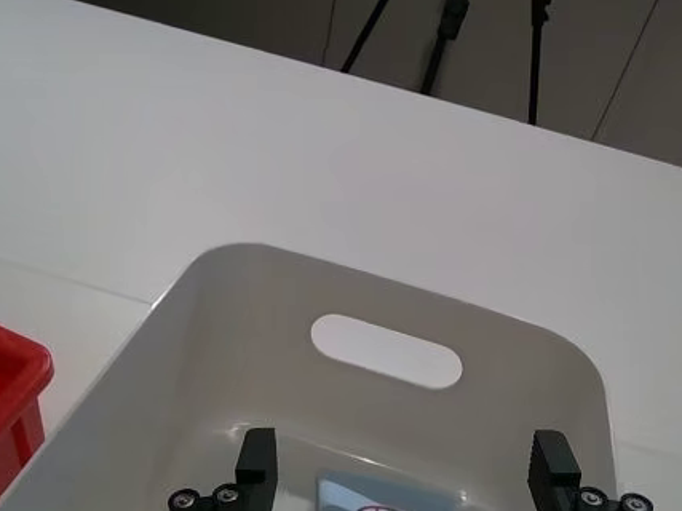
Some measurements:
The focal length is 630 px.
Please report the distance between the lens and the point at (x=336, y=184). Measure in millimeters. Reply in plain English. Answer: Looks like 581 mm.
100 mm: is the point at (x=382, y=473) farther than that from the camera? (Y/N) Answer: Y.
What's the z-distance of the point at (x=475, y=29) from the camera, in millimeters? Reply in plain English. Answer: About 1471 mm from the camera.
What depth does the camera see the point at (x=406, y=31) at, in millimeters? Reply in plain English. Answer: 1494 mm or so.
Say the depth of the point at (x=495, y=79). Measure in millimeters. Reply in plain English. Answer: Approximately 1559 mm.
